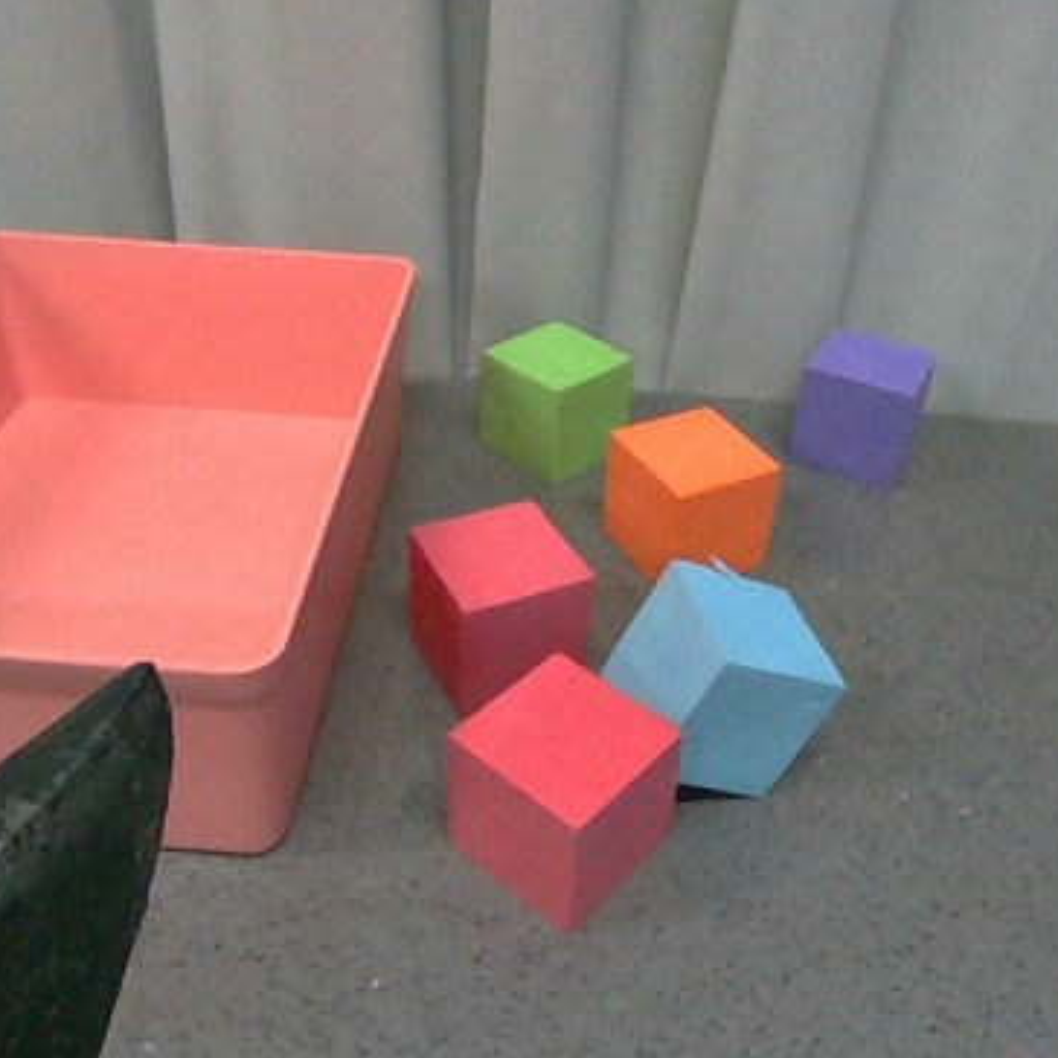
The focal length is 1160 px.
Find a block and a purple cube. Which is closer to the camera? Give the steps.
Block: pixel (562, 768), depth ~ 39.1 cm
Purple cube: pixel (867, 385), depth ~ 62.7 cm
Depths: 39.1 < 62.7
Closer to the camera: block
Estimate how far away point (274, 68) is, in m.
0.65
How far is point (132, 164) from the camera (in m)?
0.69
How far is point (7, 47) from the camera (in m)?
0.64
